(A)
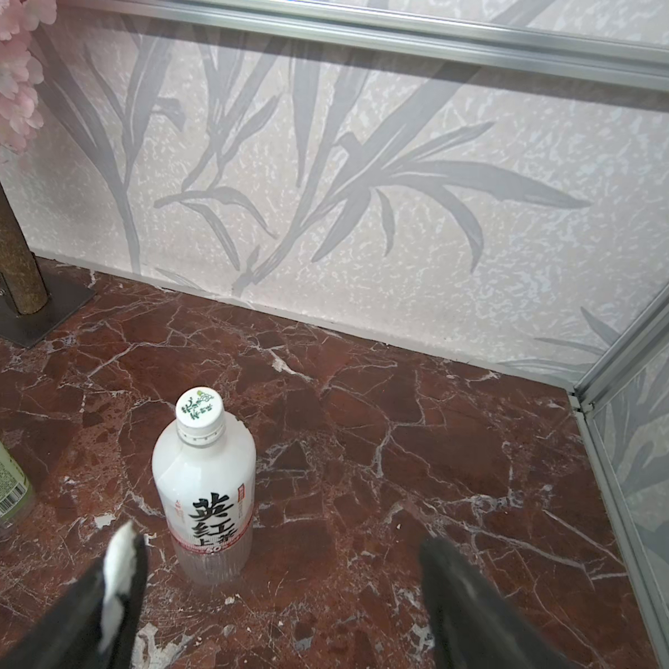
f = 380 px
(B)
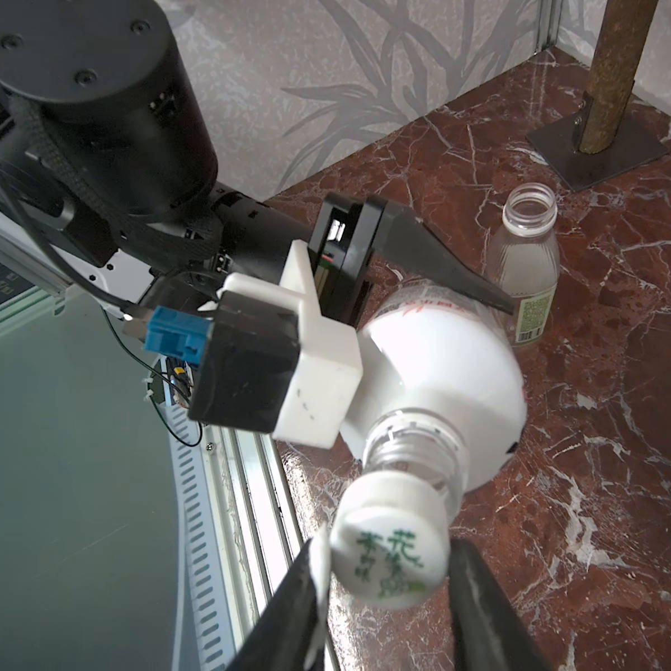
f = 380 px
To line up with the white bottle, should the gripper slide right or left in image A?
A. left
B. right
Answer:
A
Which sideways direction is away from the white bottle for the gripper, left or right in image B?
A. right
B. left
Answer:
B
